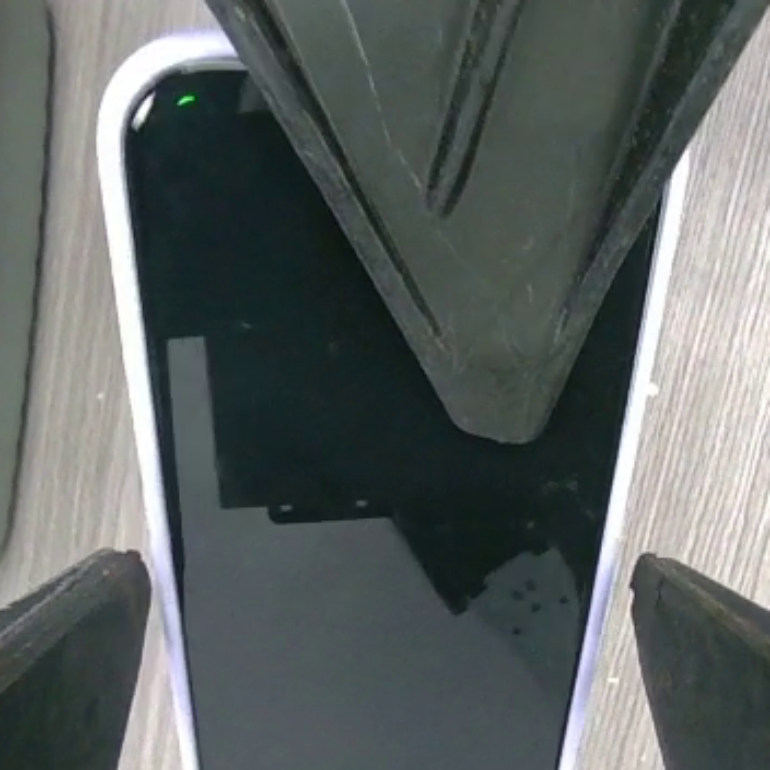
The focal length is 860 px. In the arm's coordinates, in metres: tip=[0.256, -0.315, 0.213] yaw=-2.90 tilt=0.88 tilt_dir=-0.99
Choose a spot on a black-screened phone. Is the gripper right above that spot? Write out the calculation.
Black-screened phone: at (366, 591)
Spot straight below the gripper: (391, 569)
Gap right in the picture: about -0.002 m
Gap up in the picture: about -0.003 m
Picture right, in the arm's axes = (cos(yaw), sin(yaw)) = (cos(-2.90), sin(-2.90)) = (-0.971, -0.239)
Picture up, in the arm's axes = (-sin(yaw), cos(yaw)) = (0.239, -0.971)
Move = gap right * picture right + gap up * picture up = -0.002 * (-0.971, -0.239) + (-0.003) * (0.239, -0.971) = (0.001, 0.003) m
Target = tip + move = (0.256, -0.315) + (0.001, 0.003) = (0.257, -0.312) m
Length of the move = sqrt(0.001^2 + 0.003^2) = 0.003 m
Lined up (within 0.02 m)? 0.003 < 0.02, so yes
